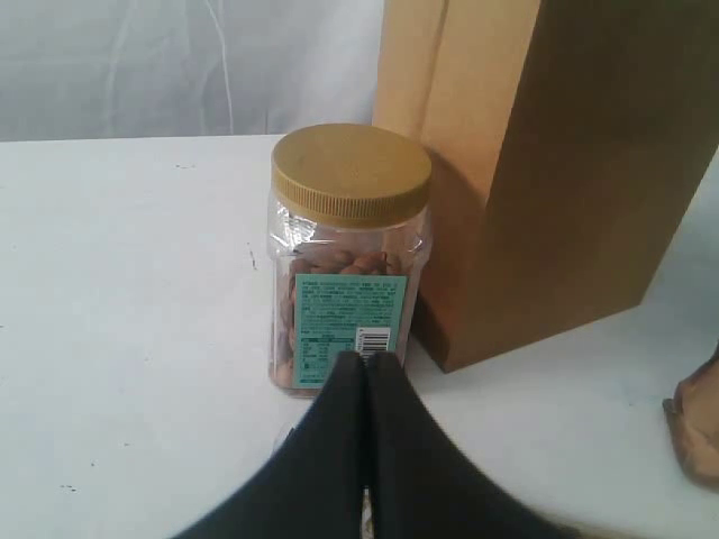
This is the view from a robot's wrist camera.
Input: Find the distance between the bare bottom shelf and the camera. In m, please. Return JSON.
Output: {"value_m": null}
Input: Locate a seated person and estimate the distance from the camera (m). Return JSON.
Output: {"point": null, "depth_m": null}
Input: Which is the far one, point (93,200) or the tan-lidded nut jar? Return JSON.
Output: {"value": "point (93,200)"}
